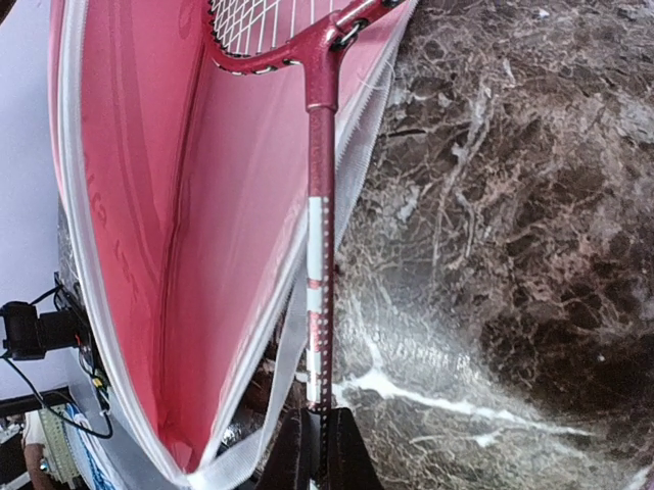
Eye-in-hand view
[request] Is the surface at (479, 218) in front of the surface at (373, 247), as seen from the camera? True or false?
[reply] True
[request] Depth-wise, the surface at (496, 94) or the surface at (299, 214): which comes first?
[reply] surface at (496, 94)
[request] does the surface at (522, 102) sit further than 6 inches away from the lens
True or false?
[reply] False
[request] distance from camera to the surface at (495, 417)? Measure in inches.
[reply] 4.8
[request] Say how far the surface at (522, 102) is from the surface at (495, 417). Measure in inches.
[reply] 5.0
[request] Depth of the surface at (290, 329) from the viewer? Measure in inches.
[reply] 7.3
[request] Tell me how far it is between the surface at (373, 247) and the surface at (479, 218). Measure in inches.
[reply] 1.9
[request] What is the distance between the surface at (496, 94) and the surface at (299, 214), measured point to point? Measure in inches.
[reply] 4.1
